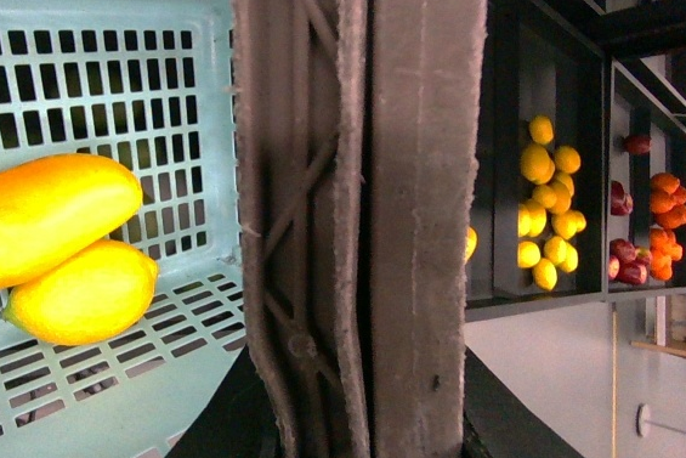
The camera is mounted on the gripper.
the lemon est. width (metres) = 0.052
